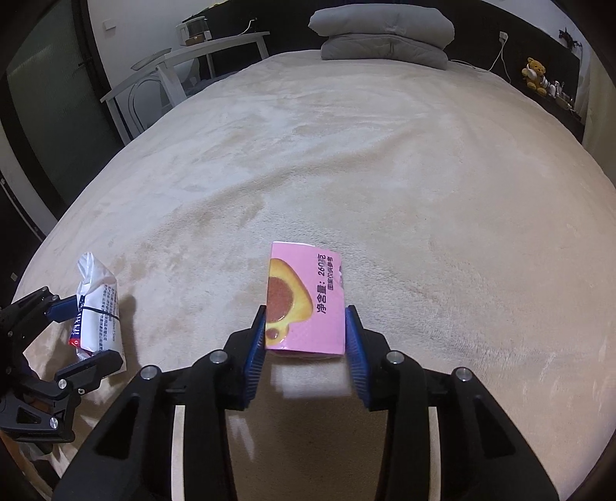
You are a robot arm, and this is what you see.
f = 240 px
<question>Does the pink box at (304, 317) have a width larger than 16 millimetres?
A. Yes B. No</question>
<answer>A. Yes</answer>
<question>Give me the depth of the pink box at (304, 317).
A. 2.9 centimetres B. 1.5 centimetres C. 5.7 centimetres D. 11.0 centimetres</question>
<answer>D. 11.0 centimetres</answer>
